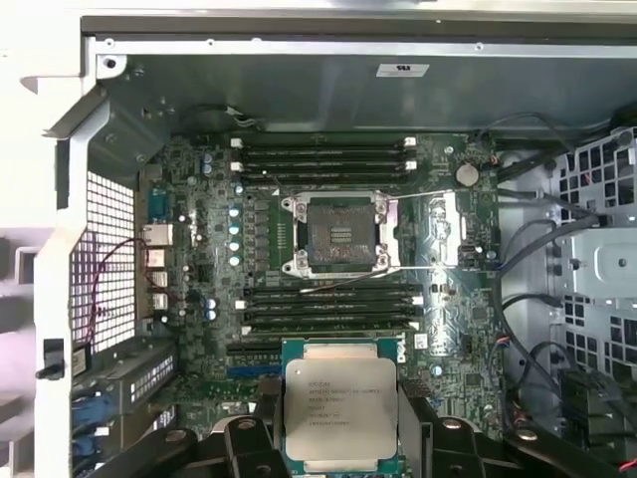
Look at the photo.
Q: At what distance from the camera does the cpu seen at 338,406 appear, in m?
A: Roughly 0.144 m.
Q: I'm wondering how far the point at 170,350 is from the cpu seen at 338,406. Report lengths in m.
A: Roughly 0.220 m.
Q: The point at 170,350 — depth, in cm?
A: Roughly 32.0 cm.
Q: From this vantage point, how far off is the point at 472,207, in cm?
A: Roughly 35.5 cm.
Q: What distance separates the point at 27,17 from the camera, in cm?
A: Roughly 19.3 cm.
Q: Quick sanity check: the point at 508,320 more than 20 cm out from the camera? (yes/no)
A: Yes.
